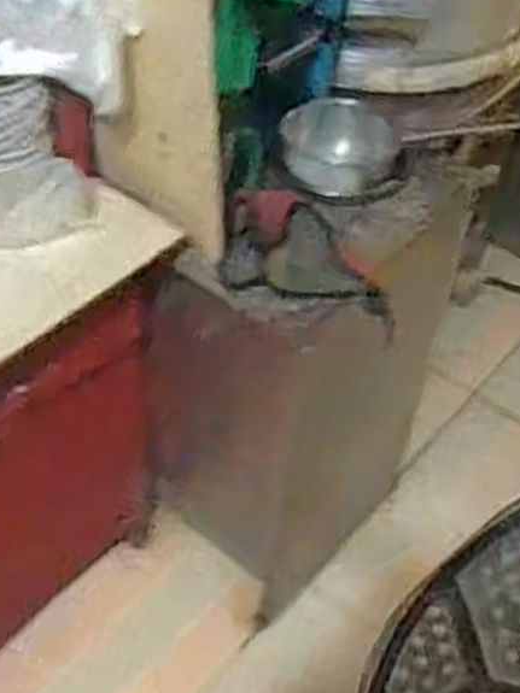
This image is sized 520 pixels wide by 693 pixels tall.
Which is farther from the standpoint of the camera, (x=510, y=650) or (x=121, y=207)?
(x=121, y=207)

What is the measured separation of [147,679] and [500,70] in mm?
1260

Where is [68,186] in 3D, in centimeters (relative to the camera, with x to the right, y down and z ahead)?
(-24.1, -20.2, 115.7)

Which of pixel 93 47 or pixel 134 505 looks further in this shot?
pixel 134 505

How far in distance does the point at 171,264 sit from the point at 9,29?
356mm

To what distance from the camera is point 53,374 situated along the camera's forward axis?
1.207 metres

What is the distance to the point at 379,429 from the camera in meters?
1.857

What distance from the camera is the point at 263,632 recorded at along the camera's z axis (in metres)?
1.778

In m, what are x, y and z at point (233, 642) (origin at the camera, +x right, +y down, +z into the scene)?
(-0.051, 0.530, 1.745)

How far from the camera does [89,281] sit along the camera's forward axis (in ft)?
4.023

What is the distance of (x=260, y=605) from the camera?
1.763 meters

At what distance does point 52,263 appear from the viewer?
119.4 centimetres

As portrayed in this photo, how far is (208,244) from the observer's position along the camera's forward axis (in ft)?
3.912

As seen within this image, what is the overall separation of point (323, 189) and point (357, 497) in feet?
2.435

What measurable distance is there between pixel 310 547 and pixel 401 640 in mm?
1144

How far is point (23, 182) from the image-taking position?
1131mm

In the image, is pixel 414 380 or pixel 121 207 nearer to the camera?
pixel 121 207

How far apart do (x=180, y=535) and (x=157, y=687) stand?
0.861ft

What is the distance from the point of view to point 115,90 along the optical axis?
106.8cm

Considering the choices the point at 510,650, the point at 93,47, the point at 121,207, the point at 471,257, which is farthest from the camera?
the point at 471,257

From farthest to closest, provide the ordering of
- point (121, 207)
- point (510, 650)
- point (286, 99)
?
1. point (286, 99)
2. point (121, 207)
3. point (510, 650)

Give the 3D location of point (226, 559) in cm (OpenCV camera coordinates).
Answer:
(-6.4, 38.3, 174.3)

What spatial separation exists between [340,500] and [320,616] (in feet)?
0.724
